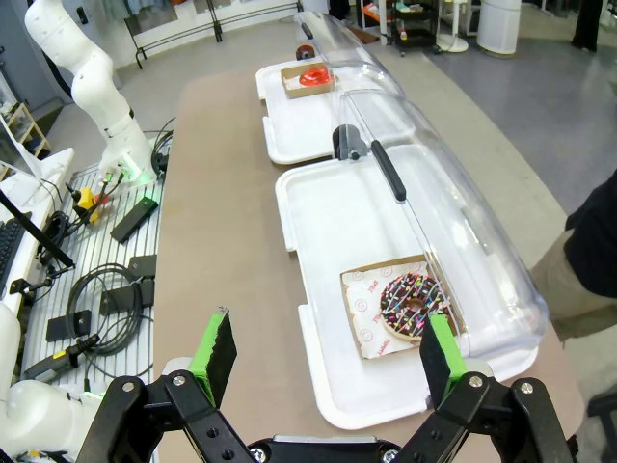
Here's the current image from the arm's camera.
<question>How much more depth does pixel (42, 68) have than pixel (509, 143)? [inches] Reply in plain English.</question>
<answer>It's 25 in farther away.</answer>
<question>How much more depth does pixel (524, 62) have than pixel (197, 403)? [inches] Reply in plain English.</question>
<answer>It's 97 in farther away.</answer>
<question>How much more depth does pixel (245, 188) have than pixel (175, 276)? [inches] Reply in plain English.</question>
<answer>It's 4 in farther away.</answer>
